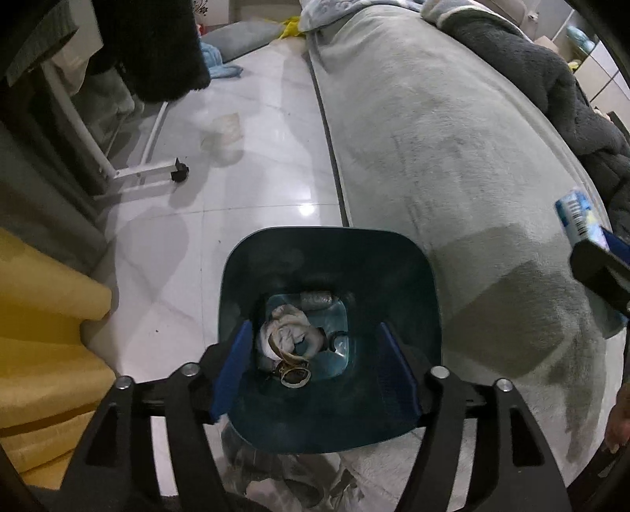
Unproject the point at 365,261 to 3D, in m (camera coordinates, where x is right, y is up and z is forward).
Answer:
(0.073, -0.001, 0.329)

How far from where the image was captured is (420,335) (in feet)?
0.870

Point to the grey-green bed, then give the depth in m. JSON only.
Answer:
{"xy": [453, 166], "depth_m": 0.198}

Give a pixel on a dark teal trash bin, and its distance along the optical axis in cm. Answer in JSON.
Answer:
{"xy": [329, 252], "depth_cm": 29.9}

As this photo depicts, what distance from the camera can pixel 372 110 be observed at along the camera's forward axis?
33.0 cm

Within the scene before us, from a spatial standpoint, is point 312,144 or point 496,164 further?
point 312,144

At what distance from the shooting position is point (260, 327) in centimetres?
44.3

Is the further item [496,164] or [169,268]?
[169,268]

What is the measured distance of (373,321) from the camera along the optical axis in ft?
1.354

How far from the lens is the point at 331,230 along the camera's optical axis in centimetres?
23.9

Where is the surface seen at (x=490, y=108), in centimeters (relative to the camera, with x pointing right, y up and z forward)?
(18.6, 15.9, 16.3)

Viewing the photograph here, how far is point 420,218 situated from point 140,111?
34.43 inches

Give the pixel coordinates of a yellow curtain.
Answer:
[43, 327]

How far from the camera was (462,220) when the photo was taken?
7.63 inches

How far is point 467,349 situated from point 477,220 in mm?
120

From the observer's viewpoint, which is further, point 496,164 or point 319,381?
point 319,381

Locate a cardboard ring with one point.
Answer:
[295,376]

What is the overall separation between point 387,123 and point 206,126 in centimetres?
57.6

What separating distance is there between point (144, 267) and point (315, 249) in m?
0.436

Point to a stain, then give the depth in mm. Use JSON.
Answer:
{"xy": [223, 130], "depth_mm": 609}

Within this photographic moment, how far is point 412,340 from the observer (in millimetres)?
282

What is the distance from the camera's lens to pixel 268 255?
0.272 meters
